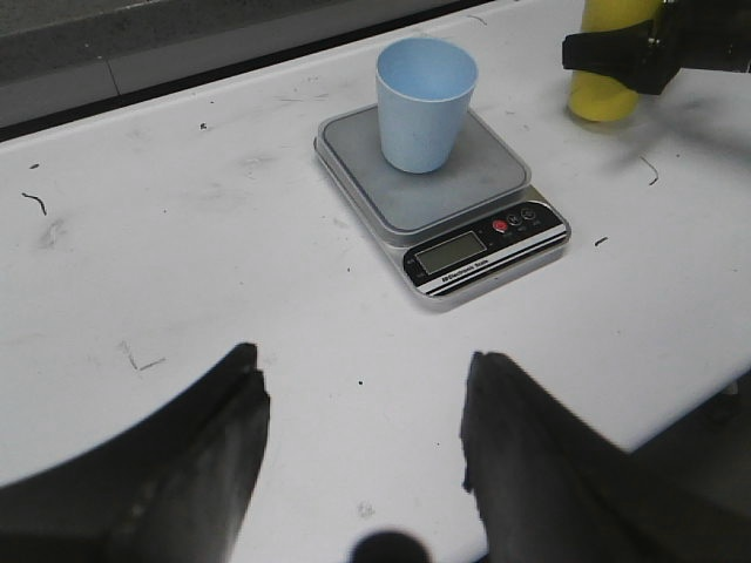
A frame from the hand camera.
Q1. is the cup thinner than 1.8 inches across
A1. no

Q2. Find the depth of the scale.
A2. Its depth is about 17.9 inches.

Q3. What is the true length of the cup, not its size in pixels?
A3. Around 3.9 inches long.

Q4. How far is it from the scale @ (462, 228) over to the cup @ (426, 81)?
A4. Just about 4.7 inches.

